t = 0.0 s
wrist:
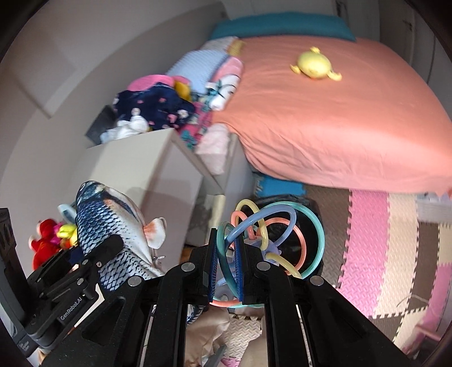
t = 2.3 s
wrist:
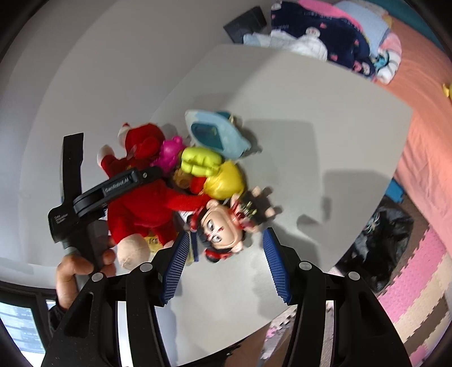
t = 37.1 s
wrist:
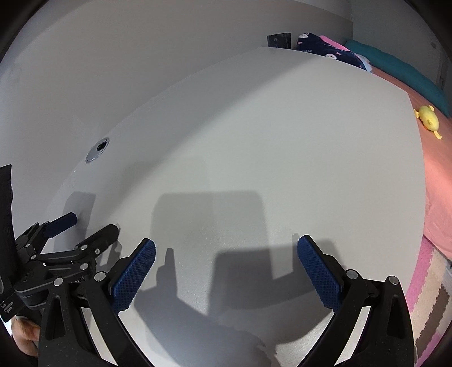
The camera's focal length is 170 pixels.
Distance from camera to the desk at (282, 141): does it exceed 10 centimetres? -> yes
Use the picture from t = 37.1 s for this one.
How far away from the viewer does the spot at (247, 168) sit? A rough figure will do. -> 14 centimetres
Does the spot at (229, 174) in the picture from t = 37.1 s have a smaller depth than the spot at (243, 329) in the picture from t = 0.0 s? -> yes
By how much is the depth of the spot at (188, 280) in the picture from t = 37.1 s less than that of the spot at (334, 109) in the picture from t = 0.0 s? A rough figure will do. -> 44 centimetres
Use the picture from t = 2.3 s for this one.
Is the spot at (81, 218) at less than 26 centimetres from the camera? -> yes
